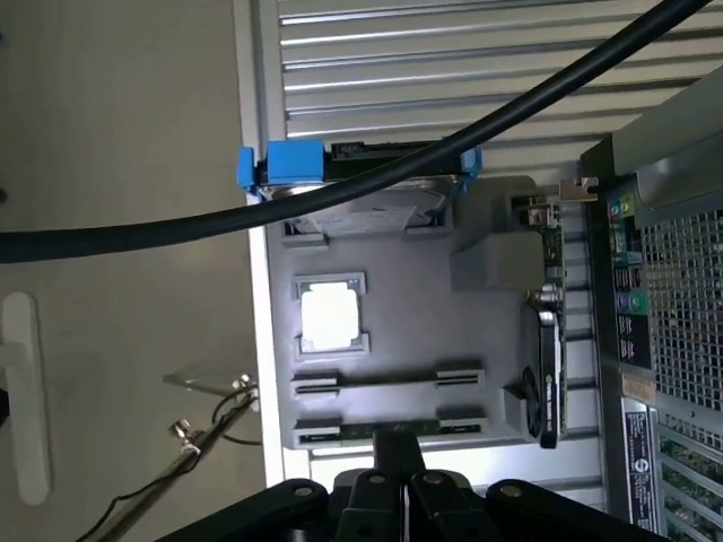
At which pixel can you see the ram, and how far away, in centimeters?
(355, 428), 34.6 centimeters

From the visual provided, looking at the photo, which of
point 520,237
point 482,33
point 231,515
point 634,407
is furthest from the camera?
point 482,33

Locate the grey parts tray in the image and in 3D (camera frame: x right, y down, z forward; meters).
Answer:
(395, 315), at (0.028, 0.031, 0.354)

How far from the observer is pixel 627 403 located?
33.7 centimetres

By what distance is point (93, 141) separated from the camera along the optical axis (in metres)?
1.28

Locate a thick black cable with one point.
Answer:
(339, 193)

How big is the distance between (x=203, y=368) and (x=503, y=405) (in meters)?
1.05

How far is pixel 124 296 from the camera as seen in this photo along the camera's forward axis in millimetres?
1254

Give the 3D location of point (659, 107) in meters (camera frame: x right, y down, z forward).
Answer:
(0.173, -0.098, 0.255)

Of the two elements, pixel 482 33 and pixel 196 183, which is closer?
pixel 482 33

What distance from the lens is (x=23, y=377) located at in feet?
4.01

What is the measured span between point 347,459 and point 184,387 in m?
1.01

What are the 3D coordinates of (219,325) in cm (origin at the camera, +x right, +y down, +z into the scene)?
(-39.3, 13.8, 123.9)

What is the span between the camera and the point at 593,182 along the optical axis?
0.742 ft

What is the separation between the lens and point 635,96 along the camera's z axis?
0.36 m

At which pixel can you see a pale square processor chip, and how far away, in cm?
(334, 315), 34.1 cm

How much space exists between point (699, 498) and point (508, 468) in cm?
12.3

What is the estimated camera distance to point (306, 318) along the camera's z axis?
1.119 feet

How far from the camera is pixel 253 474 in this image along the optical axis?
1.22 m

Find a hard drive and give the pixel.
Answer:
(374, 200)

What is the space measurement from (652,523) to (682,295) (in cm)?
19.1

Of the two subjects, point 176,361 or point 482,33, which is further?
point 176,361

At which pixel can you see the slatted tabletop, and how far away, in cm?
(452, 57), 37.0 cm
